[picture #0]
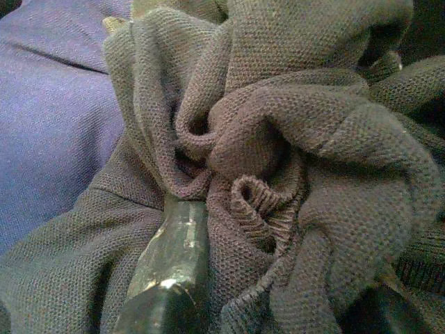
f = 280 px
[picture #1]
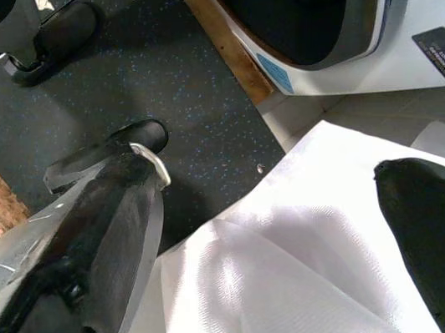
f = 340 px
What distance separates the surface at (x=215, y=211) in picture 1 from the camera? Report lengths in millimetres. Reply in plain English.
The distance between the lens and the surface at (x=215, y=211) in picture 1 is 662 mm.
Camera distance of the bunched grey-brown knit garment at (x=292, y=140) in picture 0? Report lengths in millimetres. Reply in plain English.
Relative to the camera, the bunched grey-brown knit garment at (x=292, y=140) in picture 0 sits at a depth of 58 mm.
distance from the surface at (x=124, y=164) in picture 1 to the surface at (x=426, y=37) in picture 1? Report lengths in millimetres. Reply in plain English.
The 3D distance between the surface at (x=124, y=164) in picture 1 and the surface at (x=426, y=37) in picture 1 comes to 246 mm.
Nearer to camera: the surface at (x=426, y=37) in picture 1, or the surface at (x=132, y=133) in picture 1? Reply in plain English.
When the surface at (x=426, y=37) in picture 1 and the surface at (x=132, y=133) in picture 1 are compared by distance to the camera, the closer is the surface at (x=426, y=37) in picture 1.
